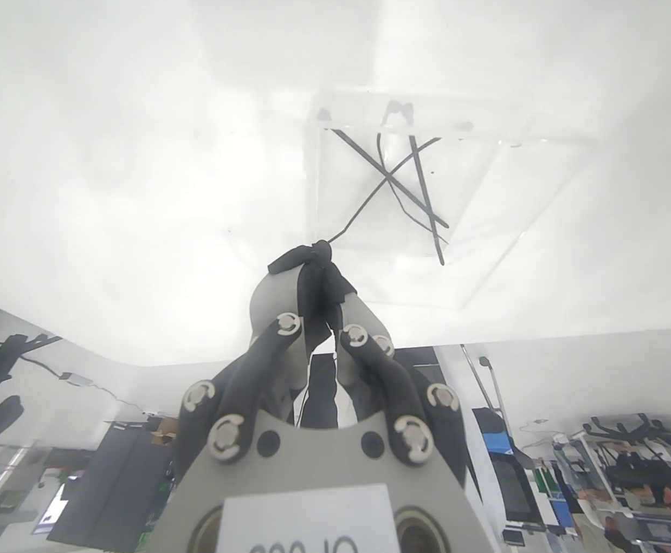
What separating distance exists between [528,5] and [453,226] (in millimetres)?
94

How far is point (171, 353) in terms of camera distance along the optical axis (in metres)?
0.312

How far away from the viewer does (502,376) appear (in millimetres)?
2051

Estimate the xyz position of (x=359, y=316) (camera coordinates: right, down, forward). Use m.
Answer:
(0.010, 0.017, 0.104)

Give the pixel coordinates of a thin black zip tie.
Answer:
(364, 204)

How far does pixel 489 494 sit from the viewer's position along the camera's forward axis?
0.374m

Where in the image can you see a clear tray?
(310, 194)

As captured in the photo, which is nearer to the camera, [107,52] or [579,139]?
[107,52]

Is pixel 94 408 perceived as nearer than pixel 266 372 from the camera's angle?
No

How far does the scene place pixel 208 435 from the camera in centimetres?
6.2

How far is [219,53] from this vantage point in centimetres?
9.4

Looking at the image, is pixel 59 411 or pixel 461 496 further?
pixel 59 411

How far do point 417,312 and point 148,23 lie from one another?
0.786 ft

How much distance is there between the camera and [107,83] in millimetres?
101

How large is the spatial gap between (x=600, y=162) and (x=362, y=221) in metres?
0.119

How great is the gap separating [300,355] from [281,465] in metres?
0.035

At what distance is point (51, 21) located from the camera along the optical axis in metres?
0.087

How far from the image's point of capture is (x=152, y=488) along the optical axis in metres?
3.274

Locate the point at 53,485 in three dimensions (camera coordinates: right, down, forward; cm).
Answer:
(-417.1, 308.1, 339.3)
